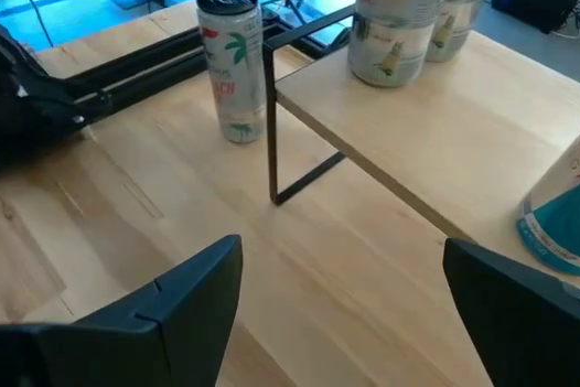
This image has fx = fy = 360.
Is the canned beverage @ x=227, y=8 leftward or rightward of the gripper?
left

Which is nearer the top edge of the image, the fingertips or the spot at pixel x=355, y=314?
the fingertips

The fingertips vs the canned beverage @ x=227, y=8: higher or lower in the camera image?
lower

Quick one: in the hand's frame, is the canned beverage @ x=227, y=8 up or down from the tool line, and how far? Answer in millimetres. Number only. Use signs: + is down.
-93

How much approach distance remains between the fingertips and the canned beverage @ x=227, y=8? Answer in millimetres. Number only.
247

